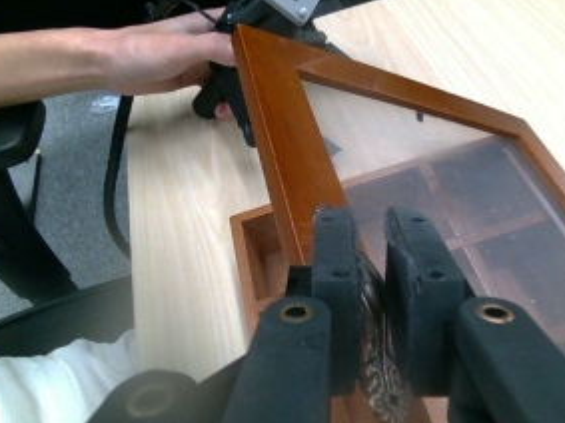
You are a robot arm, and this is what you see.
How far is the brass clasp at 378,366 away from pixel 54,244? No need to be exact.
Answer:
Roughly 133 cm
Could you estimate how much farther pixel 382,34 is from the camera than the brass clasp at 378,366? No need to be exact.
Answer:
Roughly 35 cm
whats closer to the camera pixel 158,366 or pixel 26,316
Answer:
Pixel 158,366
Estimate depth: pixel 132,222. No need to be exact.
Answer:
Roughly 37 cm
